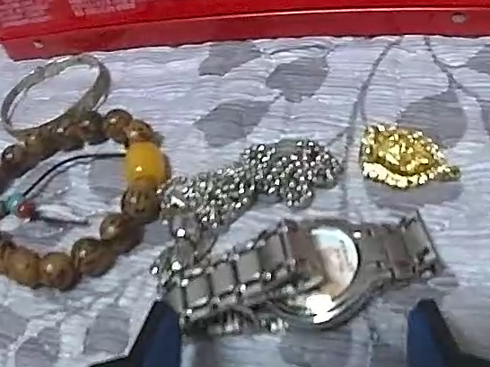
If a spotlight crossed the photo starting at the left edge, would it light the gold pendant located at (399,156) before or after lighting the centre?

after

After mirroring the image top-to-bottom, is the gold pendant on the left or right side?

right

